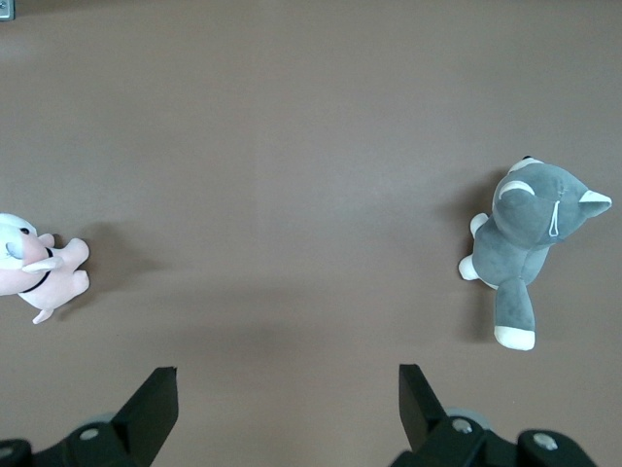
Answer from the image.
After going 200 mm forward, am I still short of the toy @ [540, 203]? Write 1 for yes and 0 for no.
1
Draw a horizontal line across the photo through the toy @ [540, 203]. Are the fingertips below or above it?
below
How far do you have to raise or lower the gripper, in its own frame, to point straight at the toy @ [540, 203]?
63 mm up
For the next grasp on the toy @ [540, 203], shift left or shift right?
right
